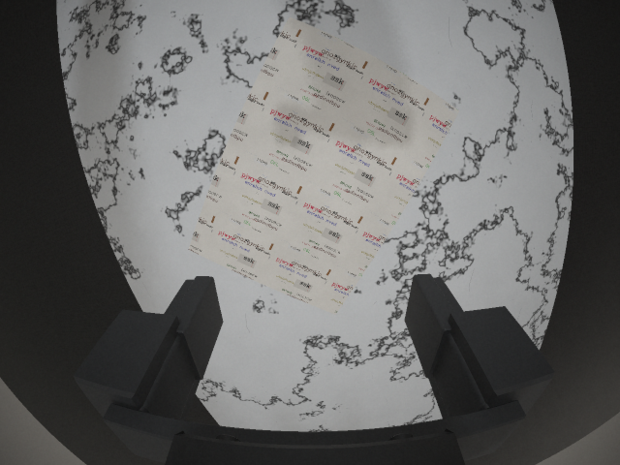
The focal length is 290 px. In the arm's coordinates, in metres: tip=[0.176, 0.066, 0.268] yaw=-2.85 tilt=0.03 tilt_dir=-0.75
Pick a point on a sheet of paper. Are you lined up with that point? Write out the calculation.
Sheet of paper: at (319, 167)
Spot straight below the gripper: (315, 180)
Error right in the picture ≈ 0.005 m
Error up in the picture ≈ 0.015 m
Picture right, in the arm's axes = (cos(yaw), sin(yaw)) = (cos(-2.85), sin(-2.85)) = (-0.958, -0.287)
Picture up, in the arm's axes = (-sin(yaw), cos(yaw)) = (0.287, -0.958)
Move = error right × picture right + error up × picture up = 0.005 × (-0.958, -0.287) + 0.015 × (0.287, -0.958) = (0.000, -0.016) m
New position = tip + move = (0.176, 0.066) + (0.000, -0.016) = (0.176, 0.050) m
Length of the move = √(0.000² + (-0.016)²) = 0.016 m
Lined up (within 0.02 m)? 0.016 < 0.02, so yes
